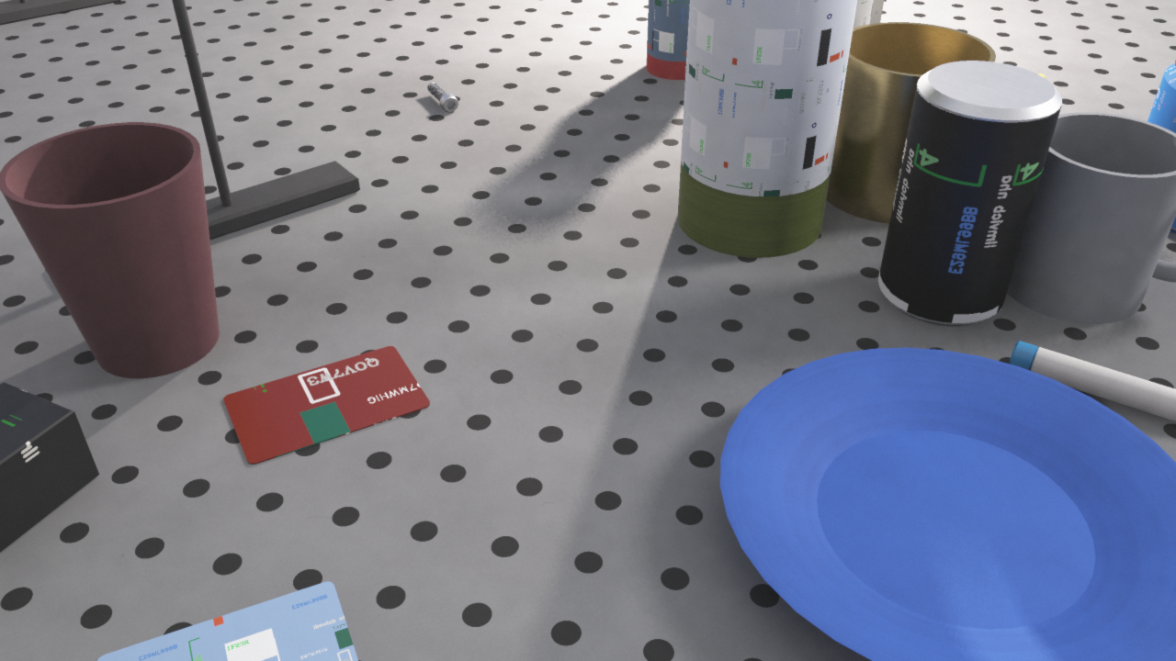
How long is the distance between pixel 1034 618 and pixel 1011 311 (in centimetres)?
21.2

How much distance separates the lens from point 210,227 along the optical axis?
1.960 ft

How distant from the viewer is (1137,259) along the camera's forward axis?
0.510 metres

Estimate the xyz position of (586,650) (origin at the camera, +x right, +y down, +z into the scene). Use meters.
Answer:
(-0.001, 0.117, 0.369)

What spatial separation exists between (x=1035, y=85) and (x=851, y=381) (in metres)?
0.166

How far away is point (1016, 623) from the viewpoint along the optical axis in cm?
37.3

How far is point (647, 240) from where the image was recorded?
601 millimetres

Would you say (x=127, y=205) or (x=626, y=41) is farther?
(x=626, y=41)

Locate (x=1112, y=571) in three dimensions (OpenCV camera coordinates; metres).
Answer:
(0.202, 0.093, 0.389)

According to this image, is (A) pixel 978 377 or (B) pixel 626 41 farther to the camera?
(B) pixel 626 41

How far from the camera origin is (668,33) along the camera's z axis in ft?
2.555

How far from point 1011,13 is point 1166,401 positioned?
575 millimetres

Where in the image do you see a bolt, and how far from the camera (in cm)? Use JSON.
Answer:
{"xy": [444, 97], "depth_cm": 74.4}

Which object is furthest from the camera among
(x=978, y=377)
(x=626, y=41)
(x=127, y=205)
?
(x=626, y=41)

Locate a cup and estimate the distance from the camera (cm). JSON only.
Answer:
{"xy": [125, 244], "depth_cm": 44.5}

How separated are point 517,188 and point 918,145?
0.862 feet

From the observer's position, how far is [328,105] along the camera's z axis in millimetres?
762

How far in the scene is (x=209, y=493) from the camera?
43.3 centimetres

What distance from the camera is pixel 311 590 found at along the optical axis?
0.390 metres
